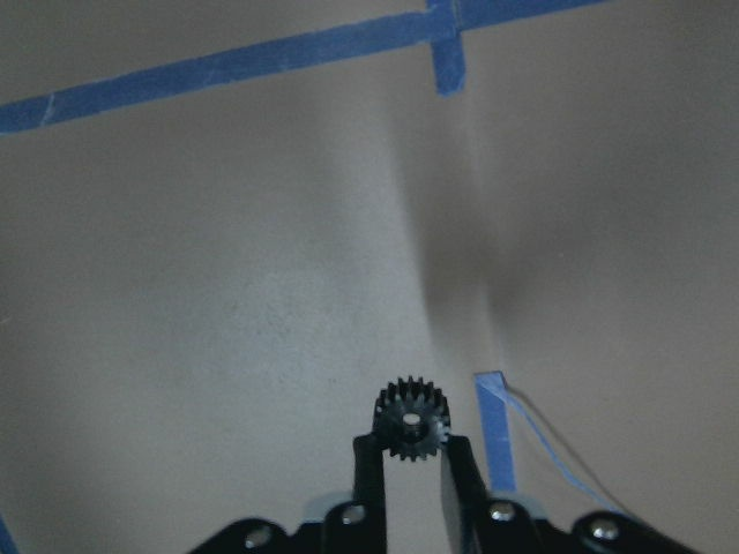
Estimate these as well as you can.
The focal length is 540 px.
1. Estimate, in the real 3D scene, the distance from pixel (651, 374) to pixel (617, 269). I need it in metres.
~0.044m
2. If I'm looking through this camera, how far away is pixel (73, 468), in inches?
~9.5in
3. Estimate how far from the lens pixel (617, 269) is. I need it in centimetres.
~18.6cm
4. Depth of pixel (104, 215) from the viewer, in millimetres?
~199mm
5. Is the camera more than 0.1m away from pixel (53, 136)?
yes
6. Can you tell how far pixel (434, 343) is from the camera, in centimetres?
~20.2cm
